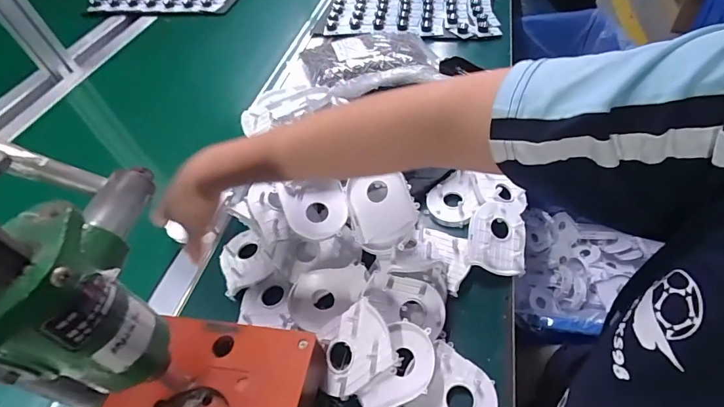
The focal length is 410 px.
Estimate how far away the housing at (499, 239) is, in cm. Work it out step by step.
Edges: (497, 202), (497, 275)
Real span: about 8.2 cm
Span in the image = 275 - 202 = 73 px
Distance = focal length * real span / span in the image = 410 * 8.2 / 73 = 46.1 cm
